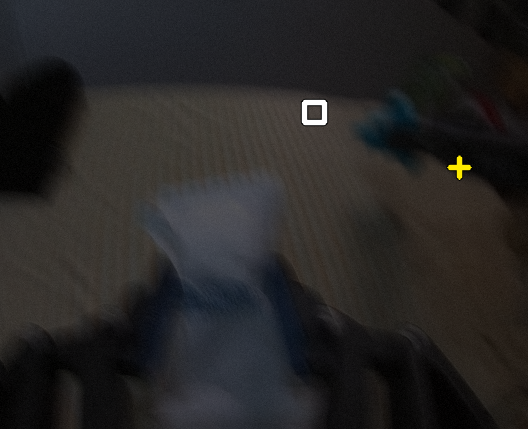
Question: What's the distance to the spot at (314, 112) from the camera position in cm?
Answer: 30.3 cm

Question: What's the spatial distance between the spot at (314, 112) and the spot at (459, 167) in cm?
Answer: 21.6 cm

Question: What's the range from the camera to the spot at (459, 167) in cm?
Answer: 11.1 cm

